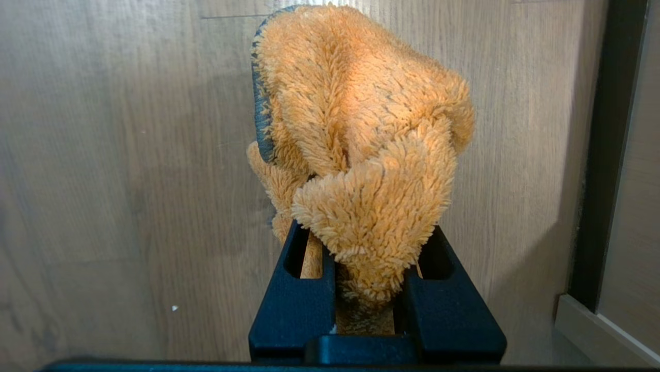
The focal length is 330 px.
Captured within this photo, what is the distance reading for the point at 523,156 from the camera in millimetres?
469

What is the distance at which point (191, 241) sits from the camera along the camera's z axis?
1.504 feet

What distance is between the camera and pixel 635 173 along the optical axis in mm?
394

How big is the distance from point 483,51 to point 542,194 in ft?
0.744

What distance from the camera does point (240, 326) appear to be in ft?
1.602

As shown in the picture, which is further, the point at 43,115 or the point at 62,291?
the point at 62,291

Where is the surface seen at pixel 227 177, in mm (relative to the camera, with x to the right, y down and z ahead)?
(-135, -7, 444)

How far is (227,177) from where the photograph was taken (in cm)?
44.4

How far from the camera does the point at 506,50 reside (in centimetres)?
44.0

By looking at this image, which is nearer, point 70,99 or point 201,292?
point 70,99

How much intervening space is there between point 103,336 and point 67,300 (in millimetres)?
74

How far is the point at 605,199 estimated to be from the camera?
43.7cm

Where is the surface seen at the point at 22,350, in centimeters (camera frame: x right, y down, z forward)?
(-44.9, 25.0, 47.8)

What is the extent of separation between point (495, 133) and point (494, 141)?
0.011 meters

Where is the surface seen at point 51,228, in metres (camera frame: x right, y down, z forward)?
(-0.375, 0.063, 0.441)

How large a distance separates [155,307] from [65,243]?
5.88 inches

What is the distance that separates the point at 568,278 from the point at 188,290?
23.21 inches

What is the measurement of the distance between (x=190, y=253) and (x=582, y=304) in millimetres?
592

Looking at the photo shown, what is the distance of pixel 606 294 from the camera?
1.459ft

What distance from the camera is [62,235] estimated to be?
0.445 meters

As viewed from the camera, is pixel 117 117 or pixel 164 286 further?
pixel 164 286
